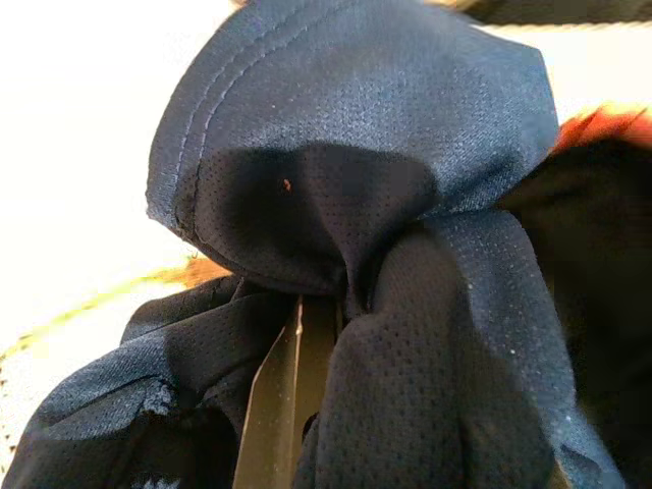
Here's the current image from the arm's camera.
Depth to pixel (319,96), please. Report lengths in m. Roughly 0.095 m from the viewpoint.
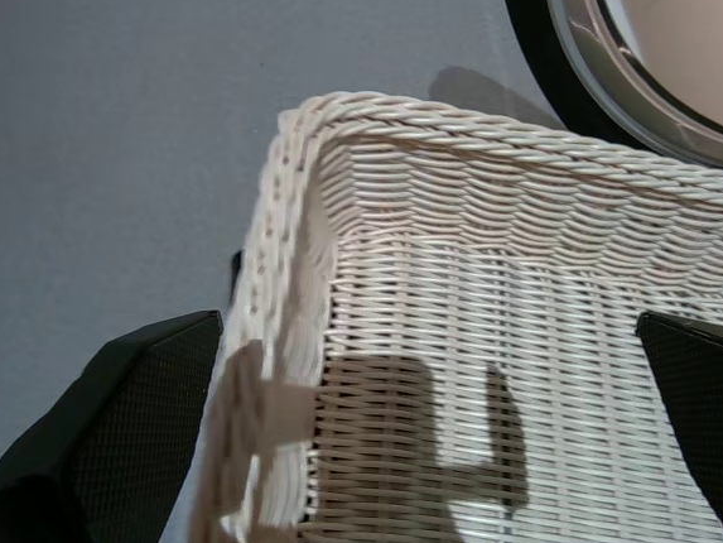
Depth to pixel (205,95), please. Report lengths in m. Roughly 0.681 m from the viewpoint.
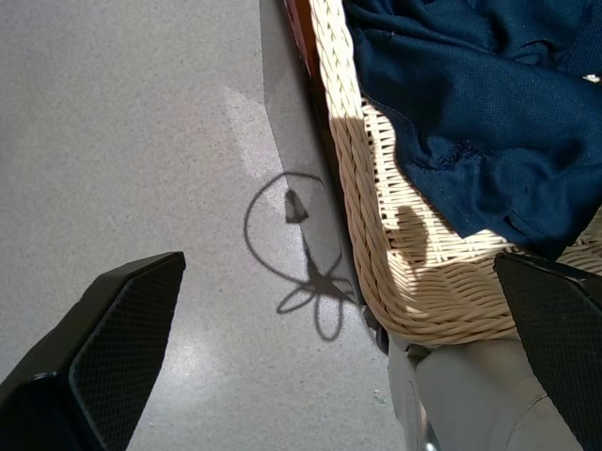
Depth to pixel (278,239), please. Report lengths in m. Roughly 0.587 m from the viewpoint.
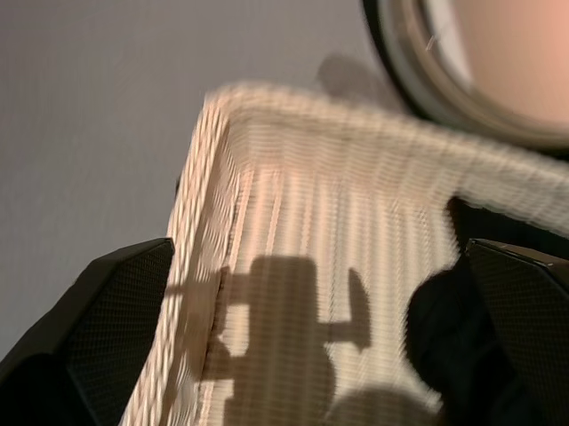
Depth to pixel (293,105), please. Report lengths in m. Roughly 0.219 m from the viewpoint.
